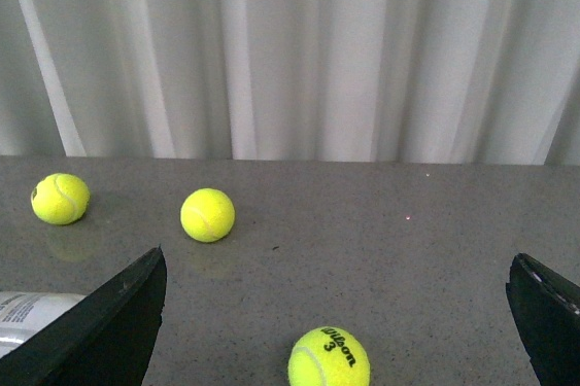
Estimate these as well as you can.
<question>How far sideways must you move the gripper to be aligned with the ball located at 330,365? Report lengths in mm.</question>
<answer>17 millimetres right</answer>
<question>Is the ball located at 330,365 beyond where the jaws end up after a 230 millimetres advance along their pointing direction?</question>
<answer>no</answer>
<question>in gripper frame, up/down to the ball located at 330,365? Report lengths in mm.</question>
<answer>213 millimetres down</answer>
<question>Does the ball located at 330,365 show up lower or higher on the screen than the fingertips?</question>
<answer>lower</answer>
